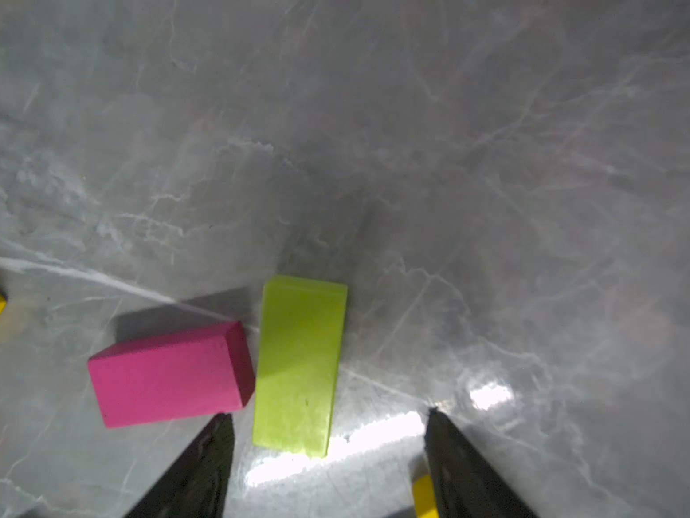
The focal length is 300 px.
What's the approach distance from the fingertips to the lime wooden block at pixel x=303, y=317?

0.026 m ahead.

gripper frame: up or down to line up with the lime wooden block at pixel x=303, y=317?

It's up.

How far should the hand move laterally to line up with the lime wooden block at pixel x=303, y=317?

Something like 0.005 m left.

